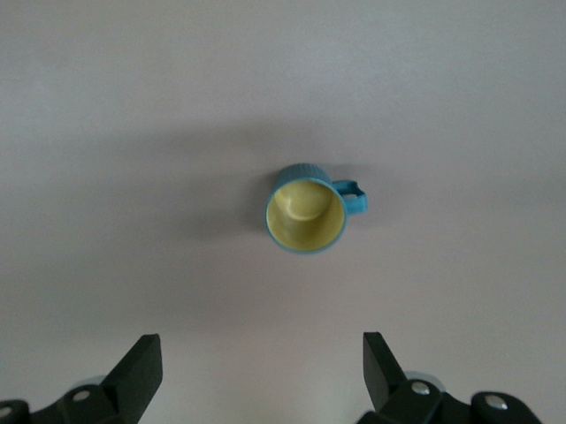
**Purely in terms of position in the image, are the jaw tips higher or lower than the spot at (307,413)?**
Higher

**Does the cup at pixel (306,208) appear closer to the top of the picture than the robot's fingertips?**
Yes

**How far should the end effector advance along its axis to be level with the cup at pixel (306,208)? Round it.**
11 inches

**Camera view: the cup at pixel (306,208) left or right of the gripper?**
Right

